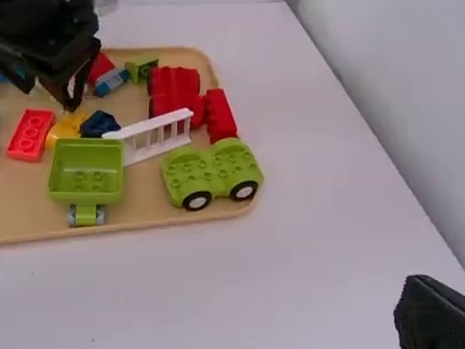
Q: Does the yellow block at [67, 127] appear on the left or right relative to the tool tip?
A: Left.
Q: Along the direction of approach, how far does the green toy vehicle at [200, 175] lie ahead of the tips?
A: Approx. 0.299 m.
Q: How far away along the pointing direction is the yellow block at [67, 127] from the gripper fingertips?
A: Approx. 0.350 m.
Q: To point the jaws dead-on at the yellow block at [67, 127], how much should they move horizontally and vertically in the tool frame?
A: Left 0.128 m, then down 0.115 m.
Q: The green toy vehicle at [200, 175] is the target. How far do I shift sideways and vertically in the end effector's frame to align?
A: Right 0.010 m, then down 0.143 m.
